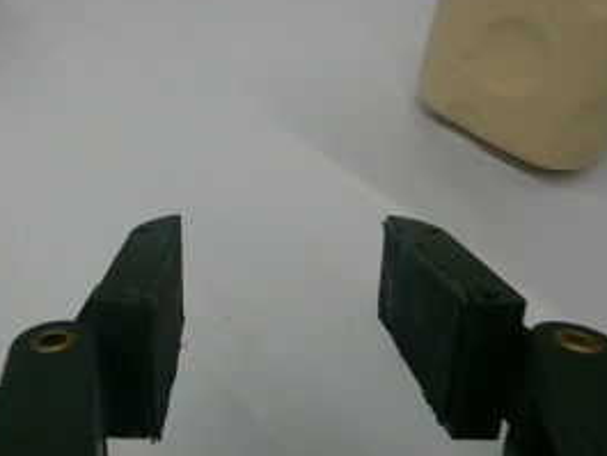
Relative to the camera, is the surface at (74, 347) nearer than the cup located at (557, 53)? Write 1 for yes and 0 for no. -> 1
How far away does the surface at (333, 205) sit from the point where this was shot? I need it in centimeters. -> The distance between the lens and the surface at (333, 205) is 20.3 centimeters.
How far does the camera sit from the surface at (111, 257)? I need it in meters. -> From where the picture was taken, the surface at (111, 257) is about 0.181 meters away.
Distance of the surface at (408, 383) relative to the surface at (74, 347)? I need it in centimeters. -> A straight line from the surface at (74, 347) to the surface at (408, 383) would be 12.0 centimeters long.
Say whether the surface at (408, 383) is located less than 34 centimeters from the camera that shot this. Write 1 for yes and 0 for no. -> 1
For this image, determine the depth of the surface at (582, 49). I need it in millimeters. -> The distance from the camera to the surface at (582, 49) is 172 millimeters.
